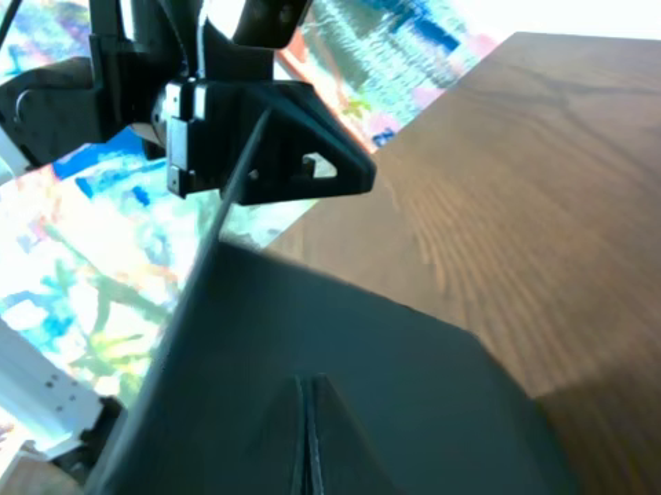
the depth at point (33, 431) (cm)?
I'd estimate 43.6 cm.

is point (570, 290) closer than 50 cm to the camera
Yes

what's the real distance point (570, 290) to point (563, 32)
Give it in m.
It's about 0.518 m.

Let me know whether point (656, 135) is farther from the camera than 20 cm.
Yes

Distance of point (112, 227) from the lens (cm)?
About 122.1 cm from the camera.

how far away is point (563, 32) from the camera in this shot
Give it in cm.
Looks like 70.2 cm.

